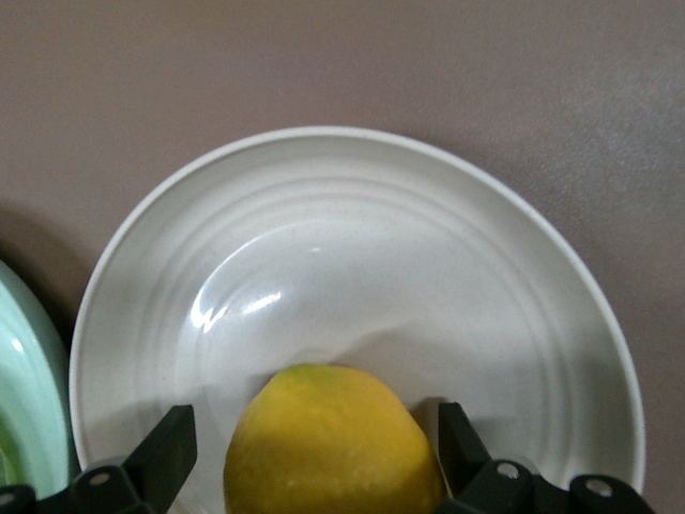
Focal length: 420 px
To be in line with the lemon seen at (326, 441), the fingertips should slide 0.005 metres to the right.
